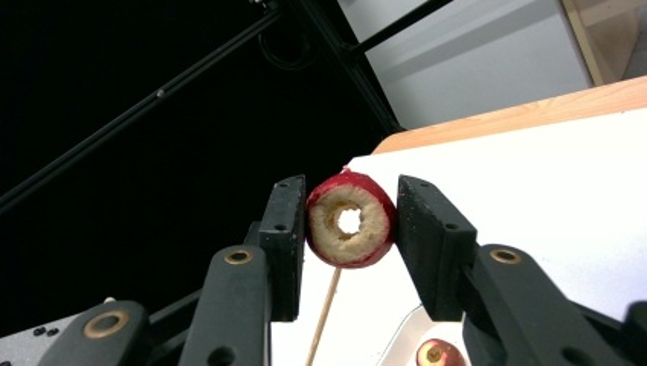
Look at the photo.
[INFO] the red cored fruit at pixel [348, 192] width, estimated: 26 mm
